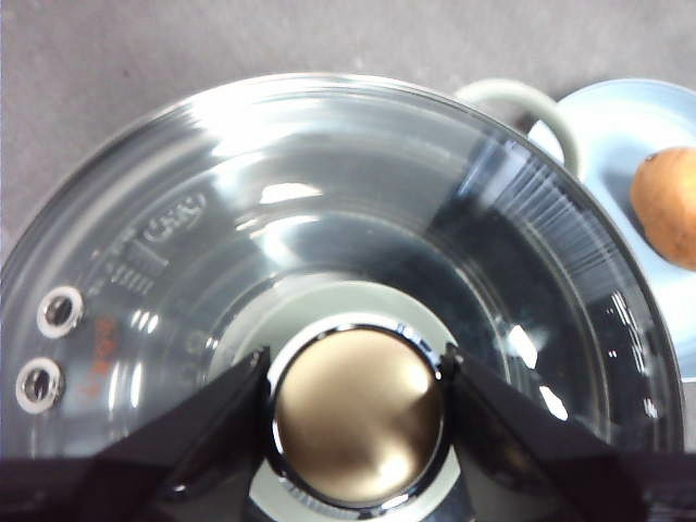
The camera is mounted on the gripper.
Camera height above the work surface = 31.4 cm
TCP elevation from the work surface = 17.9 cm
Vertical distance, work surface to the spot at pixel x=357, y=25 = 0.0 cm
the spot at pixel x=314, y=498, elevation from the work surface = 20.2 cm
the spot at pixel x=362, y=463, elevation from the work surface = 20.4 cm
